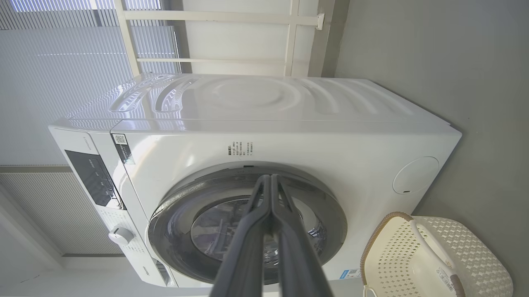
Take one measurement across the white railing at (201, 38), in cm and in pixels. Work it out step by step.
Actual size ≈ 75.5 cm
Edges: (122, 38), (295, 38)
Size in the image = 295 - 122 = 173 px
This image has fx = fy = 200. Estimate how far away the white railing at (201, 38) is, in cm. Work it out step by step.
Distance = focal length × actual size / size in the image = 200 × 75.5 / 173 = 87.3 cm
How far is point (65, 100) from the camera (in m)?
1.008
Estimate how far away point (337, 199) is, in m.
0.439
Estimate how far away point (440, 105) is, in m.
0.435
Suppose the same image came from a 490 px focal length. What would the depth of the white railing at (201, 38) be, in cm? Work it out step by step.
Distance = focal length × actual size / size in the image = 490 × 75.5 / 173 = 213.8 cm
